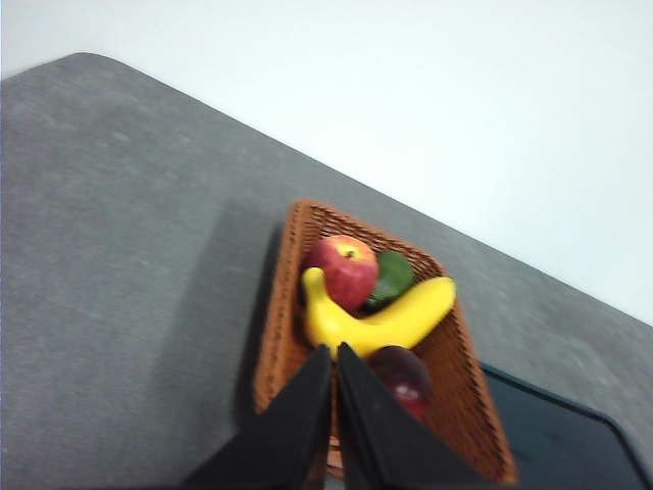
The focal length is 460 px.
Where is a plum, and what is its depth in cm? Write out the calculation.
Location: (403, 379)
Edges: (382, 349), (428, 403)
Size in the image = √((428 − 382)² + (403 − 349)²) = 71 px
True size ≈ 5.0 cm
Depth = focal length × true size ÷ size in the image = 460 × 5.0 ÷ 71 = 32.4 cm
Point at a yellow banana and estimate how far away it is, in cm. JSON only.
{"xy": [380, 322], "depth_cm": 39.9}
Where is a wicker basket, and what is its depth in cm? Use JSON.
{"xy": [277, 337], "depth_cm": 30.9}
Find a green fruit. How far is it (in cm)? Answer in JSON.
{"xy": [393, 278], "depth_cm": 46.0}
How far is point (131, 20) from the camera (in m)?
0.65
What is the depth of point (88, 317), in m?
0.33
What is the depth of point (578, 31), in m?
0.67
